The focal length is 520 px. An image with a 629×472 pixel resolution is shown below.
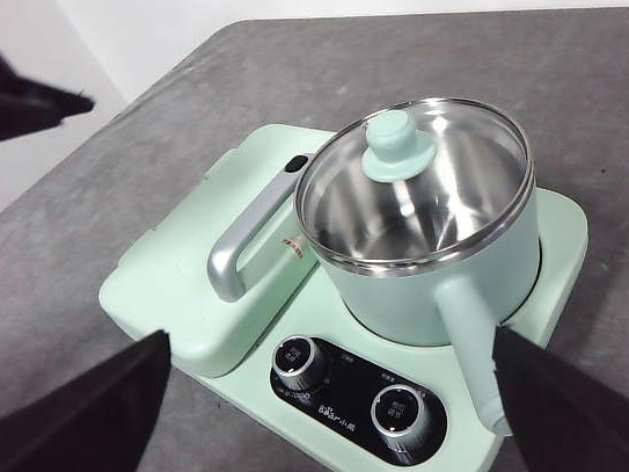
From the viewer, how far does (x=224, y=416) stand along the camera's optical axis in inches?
17.43

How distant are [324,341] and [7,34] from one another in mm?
1324

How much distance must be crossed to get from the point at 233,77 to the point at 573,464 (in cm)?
87.2

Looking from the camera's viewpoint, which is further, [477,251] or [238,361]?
[238,361]

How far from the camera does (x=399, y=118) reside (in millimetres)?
313

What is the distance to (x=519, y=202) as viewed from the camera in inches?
11.73

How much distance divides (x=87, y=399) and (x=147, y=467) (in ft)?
1.29

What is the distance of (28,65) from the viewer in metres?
1.36

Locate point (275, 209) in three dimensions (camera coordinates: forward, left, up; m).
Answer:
(0.414, 0.031, 0.021)

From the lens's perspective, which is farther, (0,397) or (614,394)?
(0,397)

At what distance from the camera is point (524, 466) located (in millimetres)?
336

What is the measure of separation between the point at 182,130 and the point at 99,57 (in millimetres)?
888

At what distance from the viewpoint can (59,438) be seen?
0.08 metres

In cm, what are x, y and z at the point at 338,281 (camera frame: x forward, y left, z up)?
(35.1, -1.6, -3.0)

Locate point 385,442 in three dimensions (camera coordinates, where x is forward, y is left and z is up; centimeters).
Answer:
(31.9, -4.3, -12.4)

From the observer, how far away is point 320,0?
0.91 metres

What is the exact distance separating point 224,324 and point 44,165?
1.28 metres

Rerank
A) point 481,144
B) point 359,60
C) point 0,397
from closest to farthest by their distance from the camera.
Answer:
point 481,144 → point 0,397 → point 359,60

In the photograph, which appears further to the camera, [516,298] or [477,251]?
[516,298]

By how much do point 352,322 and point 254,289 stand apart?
80 mm

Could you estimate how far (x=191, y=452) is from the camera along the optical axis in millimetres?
431

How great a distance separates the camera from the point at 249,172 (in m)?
0.51

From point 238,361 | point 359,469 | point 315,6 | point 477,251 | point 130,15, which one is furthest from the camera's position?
point 130,15
